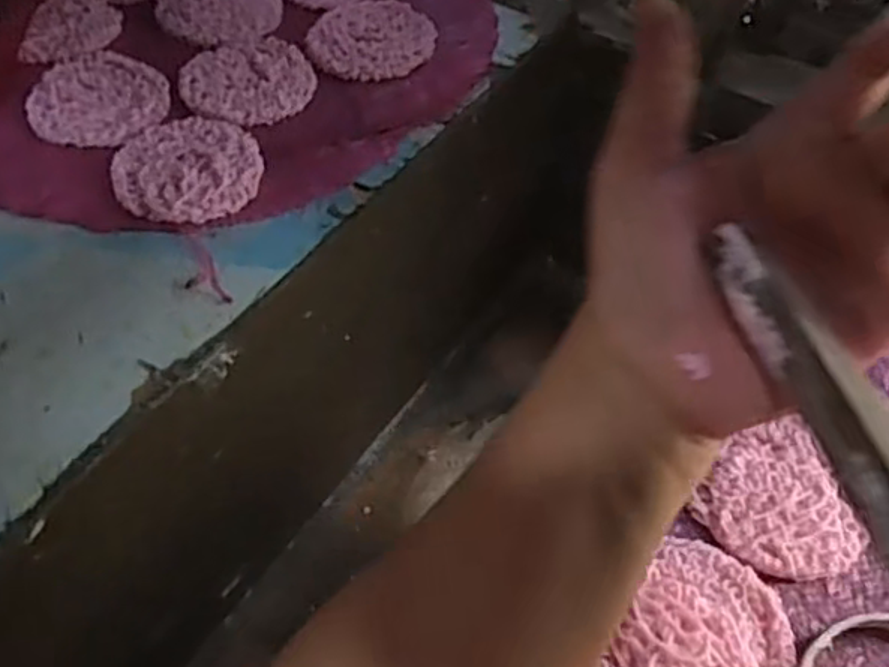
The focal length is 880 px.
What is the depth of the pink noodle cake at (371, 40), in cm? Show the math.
Edges: (306, 51), (437, 31)
Real size ≈ 8.5 cm
Apparent size = √((437 − 306)² + (51 − 31)²) = 133 px
Distance from the camera = focal length × real size / apparent size = 880 × 8.5 / 133 = 56.2 cm
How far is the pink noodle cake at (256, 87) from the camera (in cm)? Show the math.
Edges: (180, 98), (315, 72)
Real size ≈ 8.2 cm
Apparent size = √((315 − 180)² + (98 − 72)²) = 137 px
Distance from the camera = focal length × real size / apparent size = 880 × 8.2 / 137 = 52.7 cm
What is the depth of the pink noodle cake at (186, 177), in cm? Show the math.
Edges: (109, 169), (264, 169)
Real size ≈ 8.4 cm
Apparent size = 264 − 109 = 155 px
Distance from the camera = focal length × real size / apparent size = 880 × 8.4 / 155 = 47.7 cm
